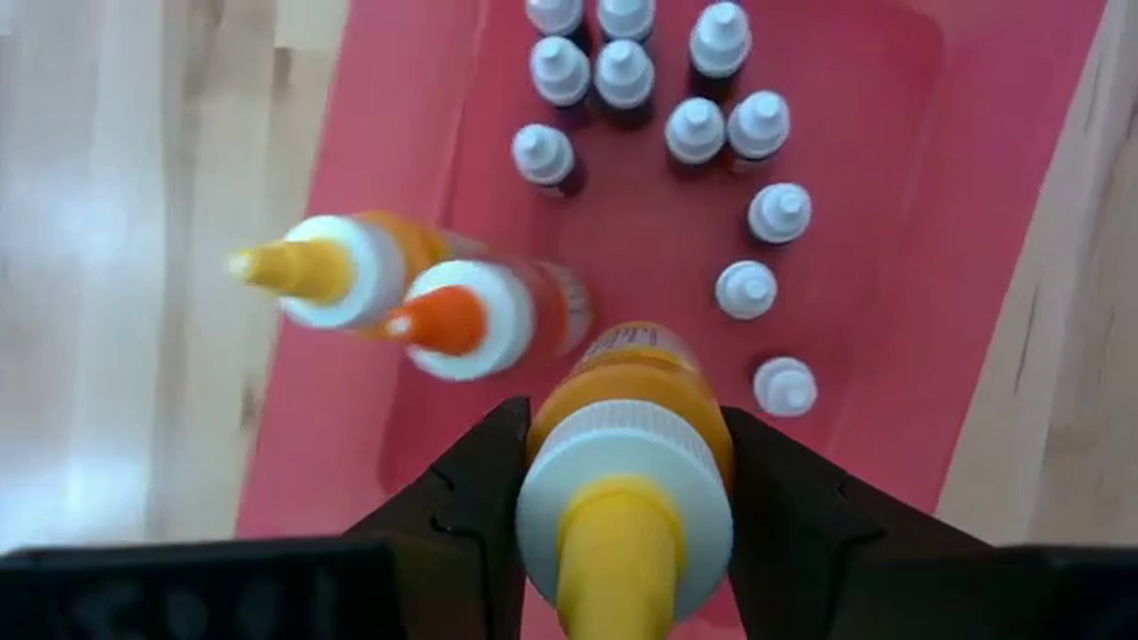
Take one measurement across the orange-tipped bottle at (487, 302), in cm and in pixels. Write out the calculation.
Real size ~ 2.6 cm
Edge pixels: (487, 262), (487, 374)
Size in the image = 374 - 262 = 112 px
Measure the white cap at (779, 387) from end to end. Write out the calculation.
Real size ~ 1.8 cm
Edge pixels: (753, 387), (817, 387)
Size in the image = 817 - 753 = 64 px
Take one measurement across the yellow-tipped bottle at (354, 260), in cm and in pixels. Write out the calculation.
Real size ~ 2.8 cm
Edge pixels: (346, 328), (360, 215)
Size in the image = sqrt((360 - 346)**2 + (328 - 215)**2) = 114 px
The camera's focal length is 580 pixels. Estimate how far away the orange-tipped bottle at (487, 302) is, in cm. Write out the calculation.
Depth = focal length * real size / size in the image = 580 * 2.6 / 112 = 13.5 cm
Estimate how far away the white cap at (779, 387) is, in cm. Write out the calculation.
Depth = focal length * real size / size in the image = 580 * 1.8 / 64 = 16.3 cm
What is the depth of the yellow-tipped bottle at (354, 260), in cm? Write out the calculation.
Depth = focal length * real size / size in the image = 580 * 2.8 / 114 = 14.2 cm
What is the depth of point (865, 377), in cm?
21.0
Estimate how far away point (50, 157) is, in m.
0.289
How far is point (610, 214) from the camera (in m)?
0.222
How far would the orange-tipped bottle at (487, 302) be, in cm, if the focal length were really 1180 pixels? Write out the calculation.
Depth = focal length * real size / size in the image = 1180 * 2.6 / 112 = 27.4 cm
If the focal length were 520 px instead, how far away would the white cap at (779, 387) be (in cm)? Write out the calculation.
Depth = focal length * real size / size in the image = 520 * 1.8 / 64 = 14.6 cm
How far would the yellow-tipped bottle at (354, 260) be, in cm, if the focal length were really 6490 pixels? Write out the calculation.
Depth = focal length * real size / size in the image = 6490 * 2.8 / 114 = 159.4 cm
